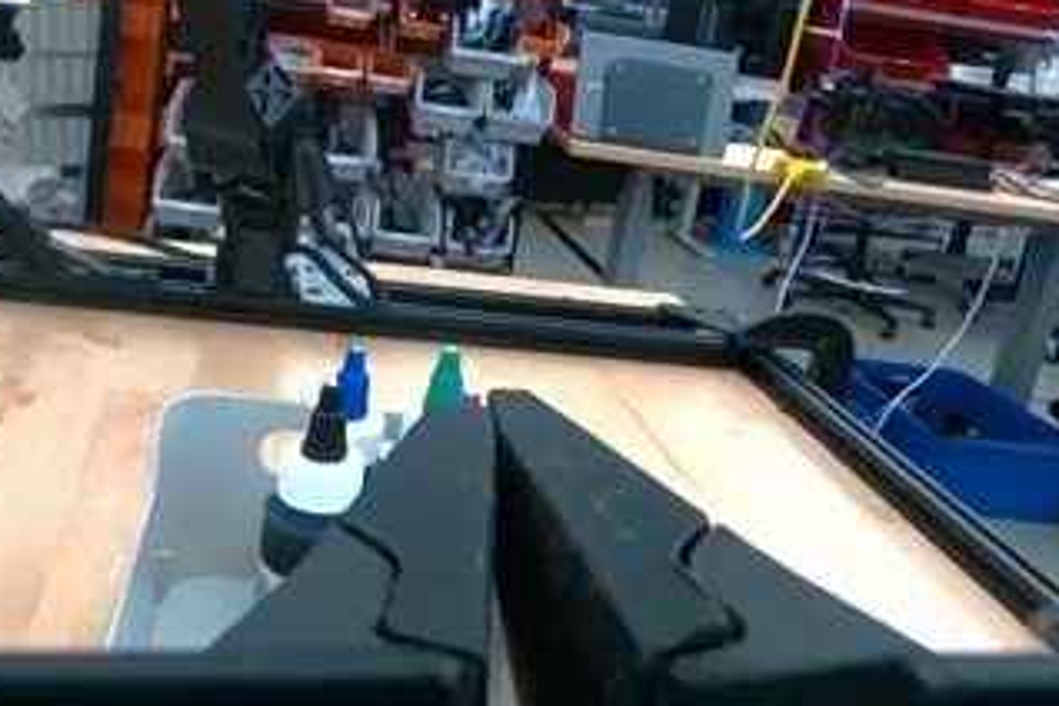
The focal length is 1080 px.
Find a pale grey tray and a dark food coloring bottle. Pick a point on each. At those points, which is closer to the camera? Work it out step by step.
Pale grey tray: pixel (188, 601), depth ≈ 42.0 cm
Dark food coloring bottle: pixel (321, 474), depth ≈ 34.2 cm
Compare the depths: 34.2 < 42.0
Closer: dark food coloring bottle
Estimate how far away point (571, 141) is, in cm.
227.9
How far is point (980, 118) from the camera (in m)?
3.461
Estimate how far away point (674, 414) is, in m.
0.692
